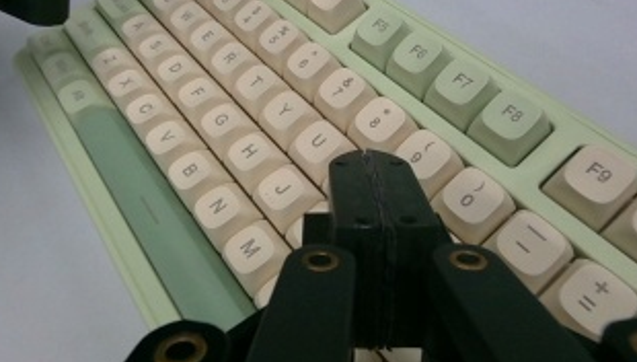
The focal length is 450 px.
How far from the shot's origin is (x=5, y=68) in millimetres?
249

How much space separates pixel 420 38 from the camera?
5.91 inches

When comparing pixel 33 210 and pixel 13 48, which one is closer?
pixel 33 210

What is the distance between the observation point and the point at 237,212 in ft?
0.46

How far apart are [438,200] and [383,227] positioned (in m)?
0.06

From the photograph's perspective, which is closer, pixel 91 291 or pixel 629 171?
pixel 629 171

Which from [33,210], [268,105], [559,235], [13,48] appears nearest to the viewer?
[559,235]

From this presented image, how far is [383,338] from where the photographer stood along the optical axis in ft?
0.26

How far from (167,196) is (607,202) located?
0.429 feet

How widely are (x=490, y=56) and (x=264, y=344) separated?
17.5cm

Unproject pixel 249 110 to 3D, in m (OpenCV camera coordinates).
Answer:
(-0.025, -0.026, 0.165)

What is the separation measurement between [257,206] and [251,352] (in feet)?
0.32

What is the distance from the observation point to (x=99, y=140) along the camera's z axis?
0.17 m

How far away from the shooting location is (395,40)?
15.5cm

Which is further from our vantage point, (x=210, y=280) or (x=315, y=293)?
(x=210, y=280)

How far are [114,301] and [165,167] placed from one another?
0.05m

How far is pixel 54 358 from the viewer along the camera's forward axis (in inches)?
6.28

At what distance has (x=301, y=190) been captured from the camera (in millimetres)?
140

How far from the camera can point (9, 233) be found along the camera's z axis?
0.19 meters

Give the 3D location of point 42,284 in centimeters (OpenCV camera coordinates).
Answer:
(-10.7, 4.0, 17.5)

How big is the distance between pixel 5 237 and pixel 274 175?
0.13 meters

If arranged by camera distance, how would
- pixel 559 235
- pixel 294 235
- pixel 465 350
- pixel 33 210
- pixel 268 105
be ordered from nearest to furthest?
1. pixel 465 350
2. pixel 559 235
3. pixel 294 235
4. pixel 268 105
5. pixel 33 210

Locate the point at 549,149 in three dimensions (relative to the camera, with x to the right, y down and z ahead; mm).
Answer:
(69, -10, 131)
